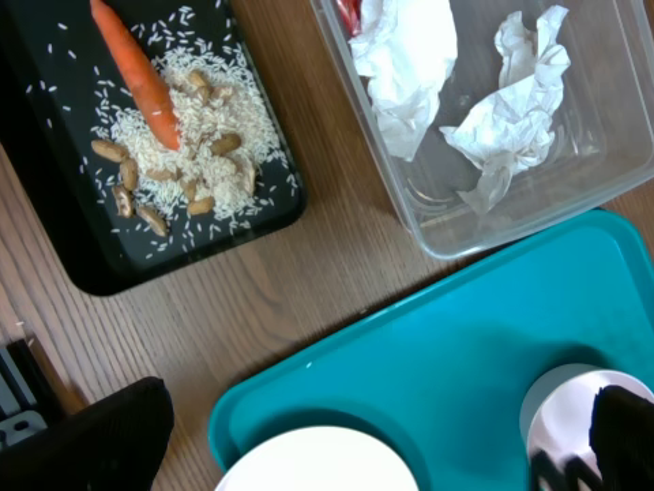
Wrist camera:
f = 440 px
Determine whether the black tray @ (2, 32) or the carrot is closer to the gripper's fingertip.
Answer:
the carrot
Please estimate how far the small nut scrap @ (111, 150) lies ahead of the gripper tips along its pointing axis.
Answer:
0.269 m
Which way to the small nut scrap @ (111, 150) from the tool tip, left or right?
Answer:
left
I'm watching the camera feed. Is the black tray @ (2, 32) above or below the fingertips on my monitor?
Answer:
above
